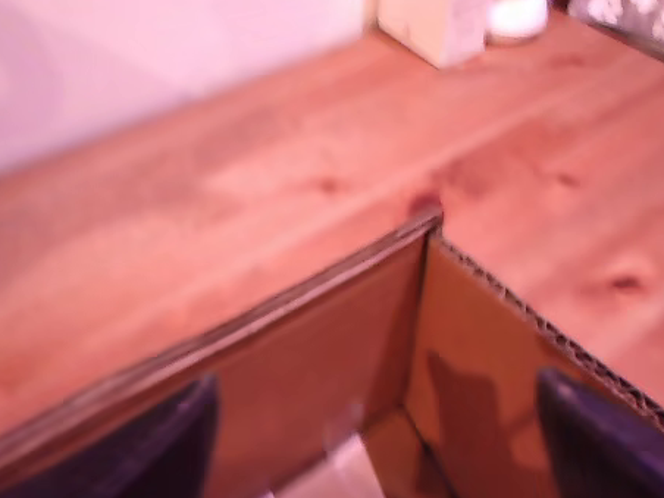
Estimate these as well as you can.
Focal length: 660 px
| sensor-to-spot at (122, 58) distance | 0.478m |
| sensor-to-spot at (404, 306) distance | 0.236m |
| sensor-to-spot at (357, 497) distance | 0.278m |
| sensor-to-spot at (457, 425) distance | 0.254m |
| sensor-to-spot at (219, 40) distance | 0.517m |
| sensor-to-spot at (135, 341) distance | 0.384m |
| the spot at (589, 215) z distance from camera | 0.455m |
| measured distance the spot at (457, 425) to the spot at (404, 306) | 0.056m |
